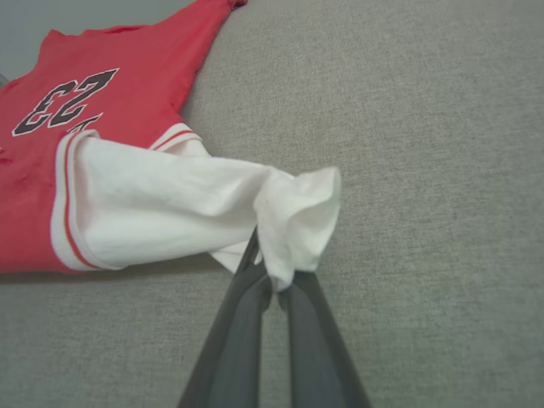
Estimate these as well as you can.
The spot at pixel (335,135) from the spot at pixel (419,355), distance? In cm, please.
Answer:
11.1 cm
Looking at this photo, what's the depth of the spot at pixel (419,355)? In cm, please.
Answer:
10.2 cm
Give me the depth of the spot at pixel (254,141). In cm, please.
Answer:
16.9 cm
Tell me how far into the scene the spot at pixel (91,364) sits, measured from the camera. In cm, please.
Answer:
12.9 cm
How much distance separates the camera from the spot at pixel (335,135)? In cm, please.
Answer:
15.7 cm
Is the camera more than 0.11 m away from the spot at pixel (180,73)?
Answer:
yes
